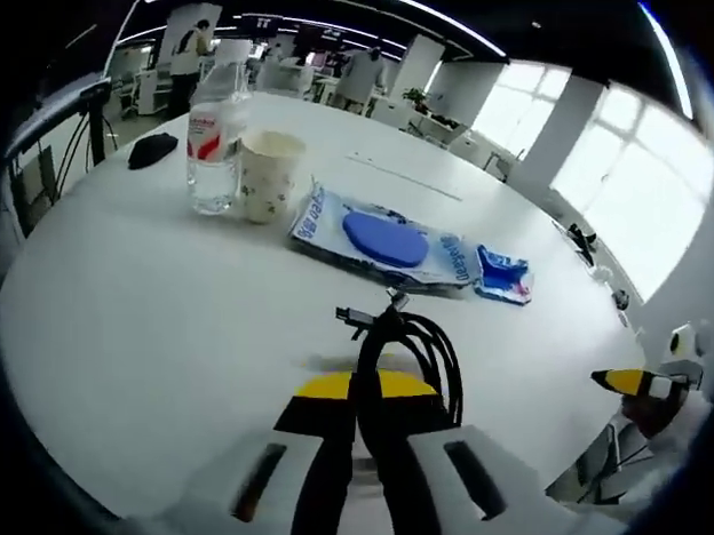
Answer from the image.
Input: Say the depth of the spot at (x=303, y=79). [centimetres] Roughly is fine.
Output: 180
Input: Say the depth of the flat blue-and-white plastic packet at (x=375, y=237). [centimetres] Roughly is fine.
Output: 27
Input: Say the depth of the red label at (x=212, y=152). [centimetres] Roughly is fine.
Output: 17
Input: Say the depth of the smaller blue-and-pink packet at (x=502, y=276). [centimetres] Roughly is fine.
Output: 32
Input: Say the depth of the cream paper cup at (x=267, y=176). [centimetres] Roughly is fine.
Output: 19
Input: Say the depth of the spot at (x=520, y=359). [centimetres] Roughly is fine.
Output: 23
Input: Which of the spot at (x=375, y=234) and the spot at (x=177, y=376) is the camera farther from?
Output: spot at (x=375, y=234)
Input: I'd like the distance from the camera to the spot at (x=274, y=319). [centimetres] Roughly is fine.
Output: 17
